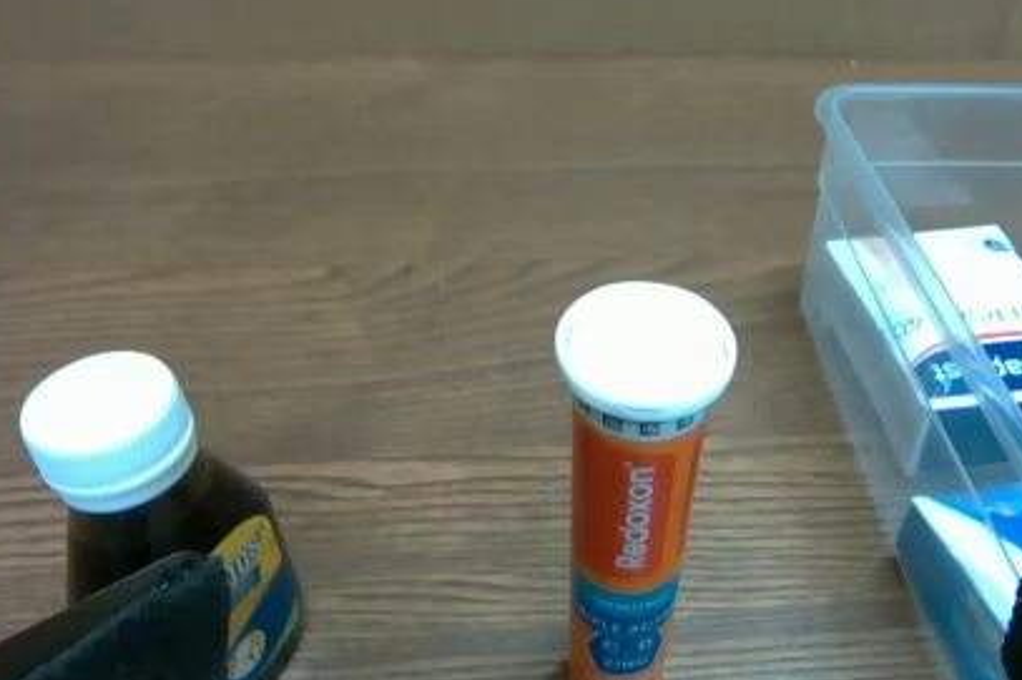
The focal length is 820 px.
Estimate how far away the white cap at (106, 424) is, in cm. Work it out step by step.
Actual span ≈ 3.4 cm
Edges: (75, 361), (145, 500)
Span in the image = √((145 - 75)² + (500 - 361)²) = 156 px
Depth = focal length × actual span / span in the image = 820 × 3.4 / 156 = 17.9 cm
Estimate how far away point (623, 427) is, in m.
0.142
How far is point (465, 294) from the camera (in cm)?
37.5
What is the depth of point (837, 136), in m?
0.303
